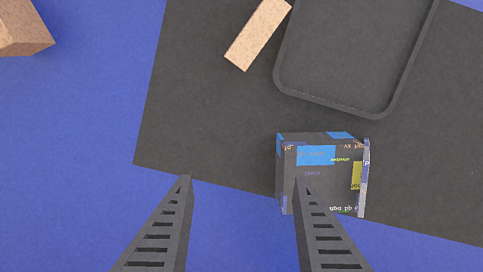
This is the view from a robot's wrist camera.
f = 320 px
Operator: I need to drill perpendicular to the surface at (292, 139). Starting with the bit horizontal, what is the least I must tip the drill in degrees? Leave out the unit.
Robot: 0
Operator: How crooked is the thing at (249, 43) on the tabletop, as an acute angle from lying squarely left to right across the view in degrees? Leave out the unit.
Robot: 54
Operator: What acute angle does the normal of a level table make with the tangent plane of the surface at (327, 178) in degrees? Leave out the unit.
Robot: 90
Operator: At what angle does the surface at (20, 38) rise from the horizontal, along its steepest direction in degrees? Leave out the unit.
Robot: 90
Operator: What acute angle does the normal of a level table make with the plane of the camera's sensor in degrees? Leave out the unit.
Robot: 74
